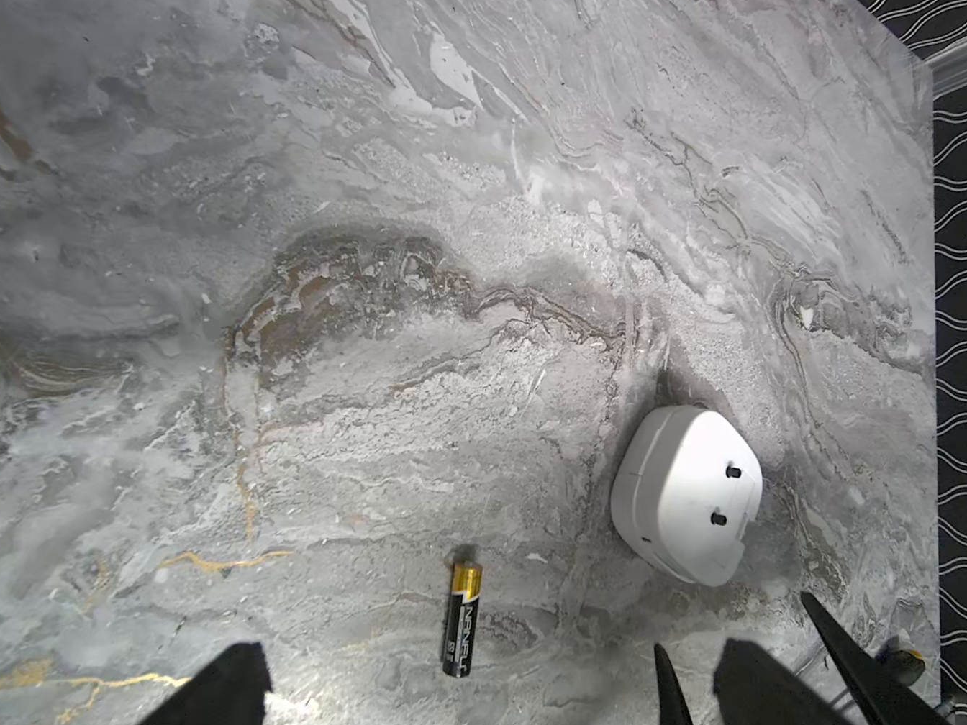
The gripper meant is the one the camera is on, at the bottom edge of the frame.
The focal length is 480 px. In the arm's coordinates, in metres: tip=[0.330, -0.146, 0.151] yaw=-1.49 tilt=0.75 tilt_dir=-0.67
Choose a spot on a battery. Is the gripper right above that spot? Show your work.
Battery: pixel (461, 619)
Spot straight below the gripper: (327, 537)
Gap right in the image: about 0.061 m
Gap up in the image: about -0.041 m
Image right, in the arm's axes = (cos(yaw), sin(yaw)) = (cos(-1.49), sin(-1.49)) = (0.081, -0.997)
Image up, in the arm's axes = (-sin(yaw), cos(yaw)) = (0.997, 0.081)
Move = gap right * image right + gap up * image up = 0.061 * (0.081, -0.997) + (-0.041) * (0.997, 0.081) = (-0.036, -0.064) m
New position = tip + move = (0.330, -0.146) + (-0.036, -0.064) = (0.294, -0.210) m
Distance to move = sqrt((-0.036)^2 + (-0.064)^2) = 0.073 m
Lined up (within 0.02 m)? 0.073 >= 0.02, so no
